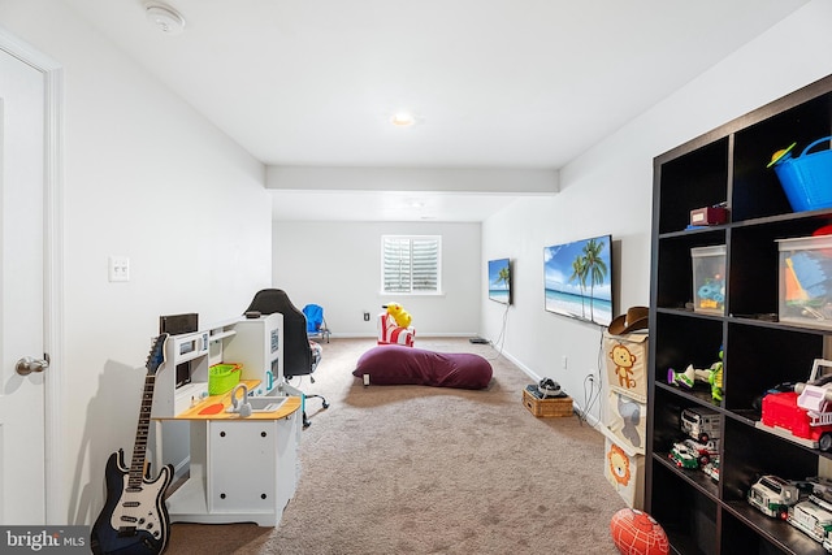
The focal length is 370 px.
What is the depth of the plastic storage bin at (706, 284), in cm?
156.7
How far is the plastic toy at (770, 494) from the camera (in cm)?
131.0
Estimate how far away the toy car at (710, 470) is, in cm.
156.4
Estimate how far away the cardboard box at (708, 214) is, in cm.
143.3
